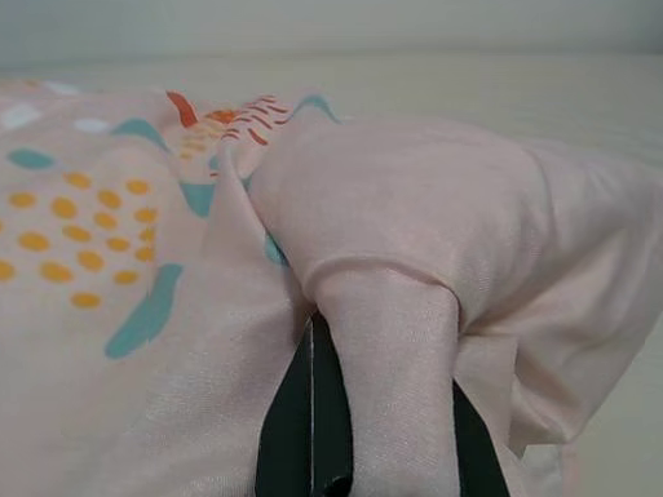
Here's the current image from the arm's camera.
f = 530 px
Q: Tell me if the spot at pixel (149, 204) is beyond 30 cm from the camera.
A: No.
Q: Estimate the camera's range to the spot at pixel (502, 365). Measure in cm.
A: ~12.0 cm.
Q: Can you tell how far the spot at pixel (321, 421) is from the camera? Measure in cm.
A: ~7.1 cm.
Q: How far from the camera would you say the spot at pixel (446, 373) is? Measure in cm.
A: ~7.6 cm.
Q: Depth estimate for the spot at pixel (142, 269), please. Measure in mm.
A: ~148 mm.
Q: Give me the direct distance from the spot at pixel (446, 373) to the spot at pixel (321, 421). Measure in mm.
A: ~19 mm.
